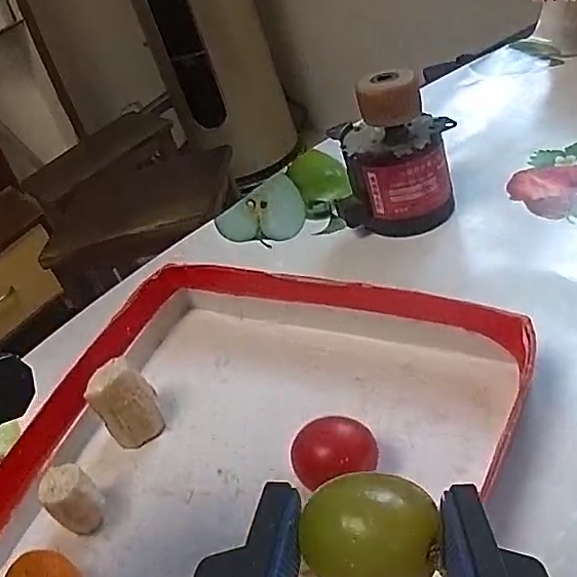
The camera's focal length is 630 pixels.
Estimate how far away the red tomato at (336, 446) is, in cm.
24.3
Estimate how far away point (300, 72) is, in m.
2.080
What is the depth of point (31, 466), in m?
0.268
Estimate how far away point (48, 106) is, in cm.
179.1
